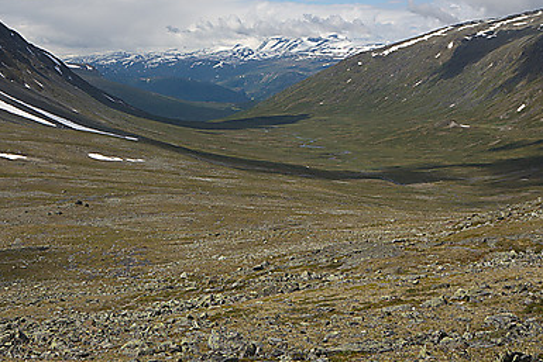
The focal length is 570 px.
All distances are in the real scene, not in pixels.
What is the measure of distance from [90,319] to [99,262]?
26301 mm

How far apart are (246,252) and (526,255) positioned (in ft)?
101

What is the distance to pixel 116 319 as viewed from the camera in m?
40.1

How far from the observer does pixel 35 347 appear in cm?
3301

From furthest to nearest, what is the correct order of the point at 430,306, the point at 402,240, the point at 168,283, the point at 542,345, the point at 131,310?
1. the point at 402,240
2. the point at 168,283
3. the point at 131,310
4. the point at 430,306
5. the point at 542,345

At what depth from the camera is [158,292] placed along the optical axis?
165 ft

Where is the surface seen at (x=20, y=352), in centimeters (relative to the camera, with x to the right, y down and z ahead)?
(-1394, 943, 3197)

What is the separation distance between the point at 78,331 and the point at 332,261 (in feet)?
87.8

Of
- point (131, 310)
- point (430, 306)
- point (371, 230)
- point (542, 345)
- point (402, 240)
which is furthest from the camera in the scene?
point (371, 230)

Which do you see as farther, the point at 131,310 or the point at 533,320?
the point at 131,310

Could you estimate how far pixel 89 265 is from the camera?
213ft

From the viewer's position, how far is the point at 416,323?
103ft

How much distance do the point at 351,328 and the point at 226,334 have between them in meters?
6.76

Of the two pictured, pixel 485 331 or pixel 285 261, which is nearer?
pixel 485 331

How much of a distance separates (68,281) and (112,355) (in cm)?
3041

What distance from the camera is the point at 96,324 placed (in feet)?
126

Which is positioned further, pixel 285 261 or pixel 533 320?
pixel 285 261

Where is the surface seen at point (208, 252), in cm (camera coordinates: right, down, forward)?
(-778, 845, 6932)

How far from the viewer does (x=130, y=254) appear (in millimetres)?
69894

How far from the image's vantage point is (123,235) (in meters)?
79.9

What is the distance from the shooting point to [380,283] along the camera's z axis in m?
44.8

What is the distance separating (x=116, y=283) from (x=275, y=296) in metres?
19.2

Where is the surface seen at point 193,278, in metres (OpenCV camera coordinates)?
(-7.58, 9.18, 55.68)
